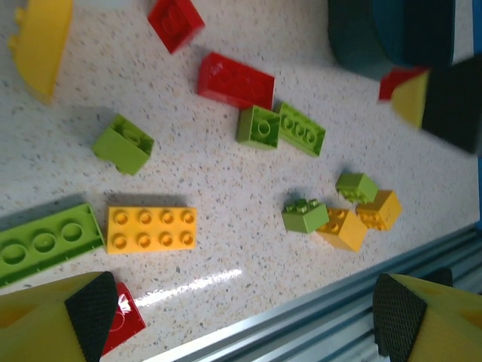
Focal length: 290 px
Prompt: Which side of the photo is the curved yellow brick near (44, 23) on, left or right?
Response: left

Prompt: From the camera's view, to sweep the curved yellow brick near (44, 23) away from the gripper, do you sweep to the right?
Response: no

